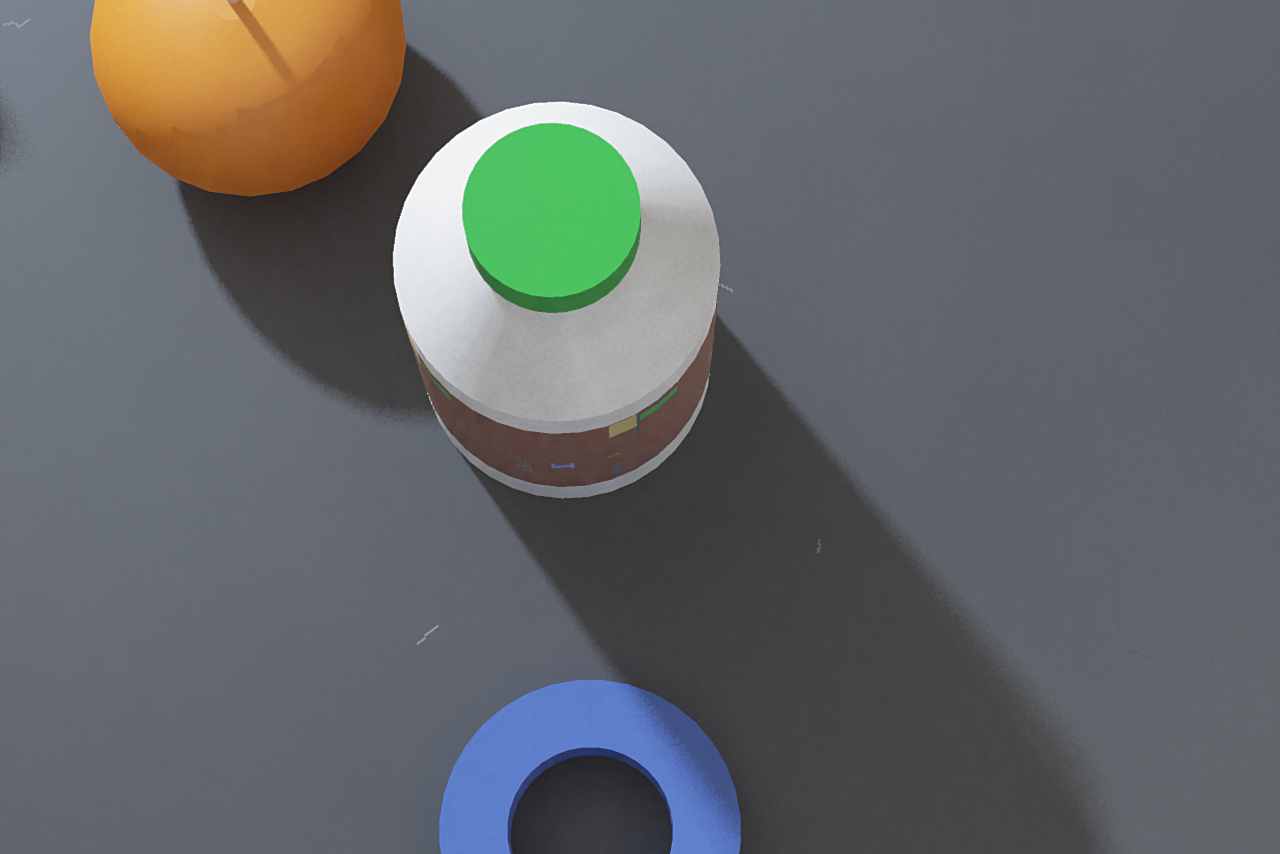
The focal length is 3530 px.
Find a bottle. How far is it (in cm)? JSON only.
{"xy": [560, 296], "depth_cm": 58.8}
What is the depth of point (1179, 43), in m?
0.73
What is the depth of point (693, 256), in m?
0.62
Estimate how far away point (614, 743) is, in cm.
68.2
